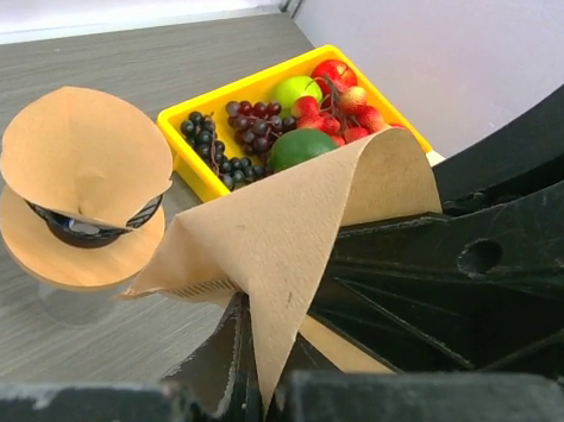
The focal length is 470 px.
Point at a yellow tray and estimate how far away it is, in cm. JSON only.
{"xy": [256, 87], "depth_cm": 64.7}
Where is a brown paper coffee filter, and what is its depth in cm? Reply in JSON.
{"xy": [83, 155], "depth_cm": 34.0}
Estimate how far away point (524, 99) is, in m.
0.662
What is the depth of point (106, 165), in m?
0.346
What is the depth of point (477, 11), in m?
0.663
